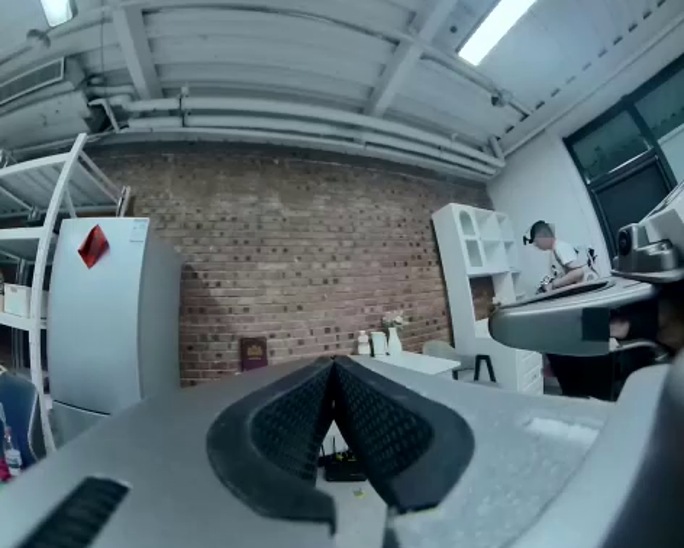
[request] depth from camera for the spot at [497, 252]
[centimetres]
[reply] Roughly 197.0 cm.
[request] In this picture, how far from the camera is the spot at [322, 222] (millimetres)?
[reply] Roughly 1702 mm.
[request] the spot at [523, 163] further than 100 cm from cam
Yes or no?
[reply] Yes.
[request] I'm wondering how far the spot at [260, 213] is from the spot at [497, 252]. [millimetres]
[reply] Roughly 2266 mm.
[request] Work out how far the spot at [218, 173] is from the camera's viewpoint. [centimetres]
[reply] Roughly 147.9 cm.
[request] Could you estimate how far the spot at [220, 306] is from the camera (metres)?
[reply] Roughly 1.341 m.
